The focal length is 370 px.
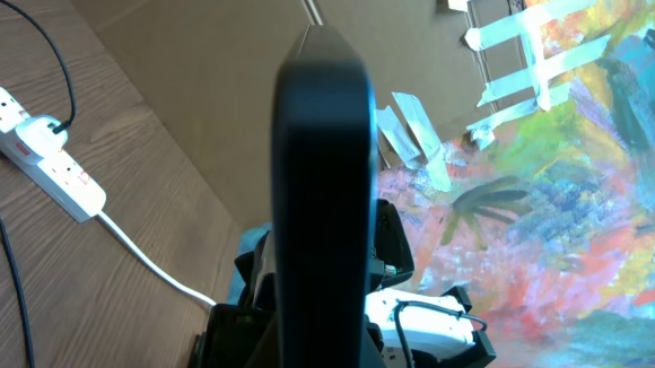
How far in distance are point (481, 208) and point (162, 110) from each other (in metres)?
0.917

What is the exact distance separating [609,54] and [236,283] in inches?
41.95

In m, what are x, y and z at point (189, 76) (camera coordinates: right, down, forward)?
(-0.318, -0.248, 0.842)

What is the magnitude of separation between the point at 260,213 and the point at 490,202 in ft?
2.215

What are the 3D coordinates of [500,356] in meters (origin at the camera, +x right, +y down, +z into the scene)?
(0.700, 0.695, 1.462)

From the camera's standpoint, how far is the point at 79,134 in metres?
0.609

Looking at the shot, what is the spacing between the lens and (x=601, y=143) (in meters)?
1.018

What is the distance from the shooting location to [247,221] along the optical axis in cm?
104.4

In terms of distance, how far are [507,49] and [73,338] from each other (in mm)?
995

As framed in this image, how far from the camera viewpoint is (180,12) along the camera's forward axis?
0.779m

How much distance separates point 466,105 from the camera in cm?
92.8

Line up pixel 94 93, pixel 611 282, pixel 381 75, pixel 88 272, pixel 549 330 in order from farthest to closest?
pixel 549 330
pixel 611 282
pixel 381 75
pixel 94 93
pixel 88 272

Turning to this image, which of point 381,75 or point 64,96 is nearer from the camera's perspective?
point 64,96

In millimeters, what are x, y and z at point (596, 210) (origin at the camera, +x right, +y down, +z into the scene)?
(836, 82, 1132)

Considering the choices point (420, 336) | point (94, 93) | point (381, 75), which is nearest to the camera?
point (420, 336)

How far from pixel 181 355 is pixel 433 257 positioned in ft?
2.678

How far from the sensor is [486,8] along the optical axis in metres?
0.821

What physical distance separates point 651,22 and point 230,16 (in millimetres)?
971

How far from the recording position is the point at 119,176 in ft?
2.151

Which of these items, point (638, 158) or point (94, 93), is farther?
point (638, 158)

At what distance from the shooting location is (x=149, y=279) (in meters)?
0.614

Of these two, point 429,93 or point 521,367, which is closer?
point 429,93

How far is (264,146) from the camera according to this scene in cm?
93.8
